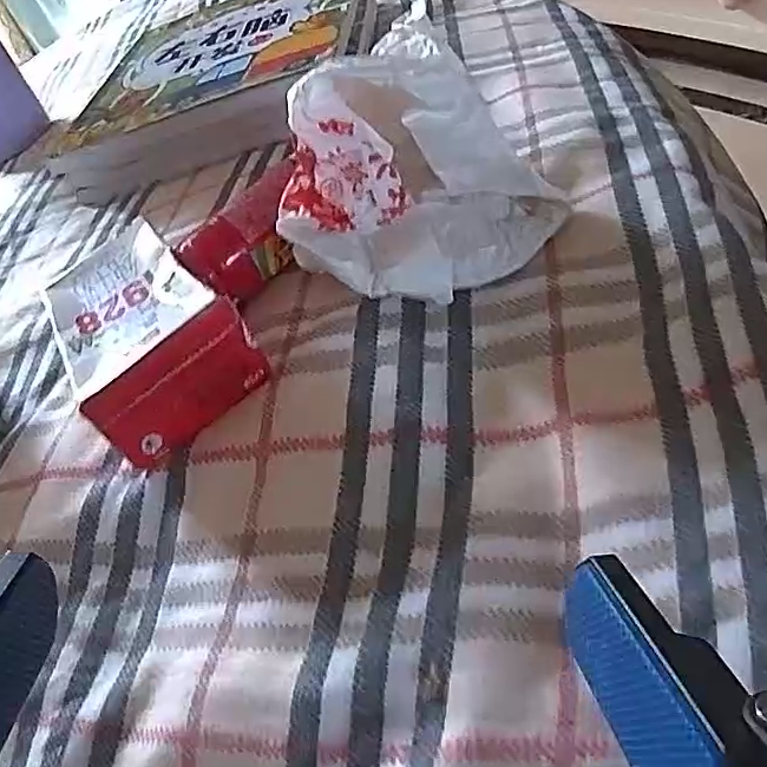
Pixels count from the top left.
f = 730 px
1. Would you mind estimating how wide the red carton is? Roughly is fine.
Around 5cm across.
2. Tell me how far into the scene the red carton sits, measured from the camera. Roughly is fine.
Around 19cm.
